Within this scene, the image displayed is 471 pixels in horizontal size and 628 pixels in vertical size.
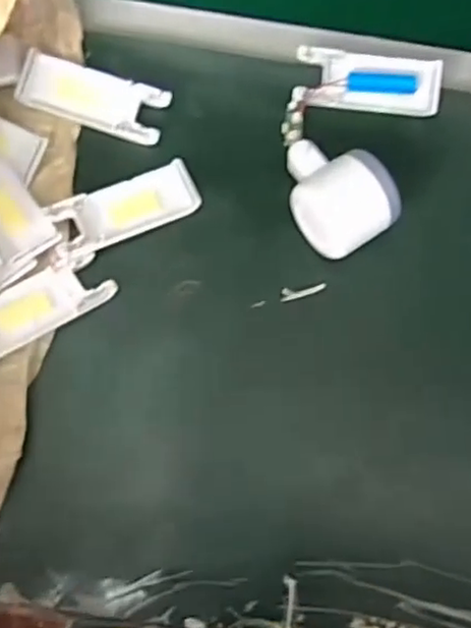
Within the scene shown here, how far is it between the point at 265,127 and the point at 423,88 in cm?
12.1

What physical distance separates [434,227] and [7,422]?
32.3 cm

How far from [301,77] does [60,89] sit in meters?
0.18

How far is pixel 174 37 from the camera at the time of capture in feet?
1.64

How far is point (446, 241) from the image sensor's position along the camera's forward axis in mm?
477

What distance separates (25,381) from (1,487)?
69 mm

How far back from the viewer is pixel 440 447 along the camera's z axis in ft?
1.52

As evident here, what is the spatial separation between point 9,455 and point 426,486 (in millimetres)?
285

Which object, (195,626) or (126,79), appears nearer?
(195,626)

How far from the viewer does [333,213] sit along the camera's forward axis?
0.45 meters

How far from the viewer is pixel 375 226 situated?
17.52 inches

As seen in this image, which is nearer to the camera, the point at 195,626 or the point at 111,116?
the point at 195,626

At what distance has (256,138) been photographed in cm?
48.7

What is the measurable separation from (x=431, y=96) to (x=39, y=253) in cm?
30.5

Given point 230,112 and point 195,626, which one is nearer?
point 195,626

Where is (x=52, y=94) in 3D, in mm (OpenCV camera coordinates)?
(-130, -156, 471)

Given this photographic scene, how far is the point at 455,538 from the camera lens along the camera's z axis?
1.480 ft

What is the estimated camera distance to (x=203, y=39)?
0.50 m

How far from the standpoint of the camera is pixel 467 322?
0.47m

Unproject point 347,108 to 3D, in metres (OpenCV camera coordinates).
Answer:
(0.082, -0.151, 0.487)

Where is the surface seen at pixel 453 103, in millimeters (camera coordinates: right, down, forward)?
(161, -156, 490)
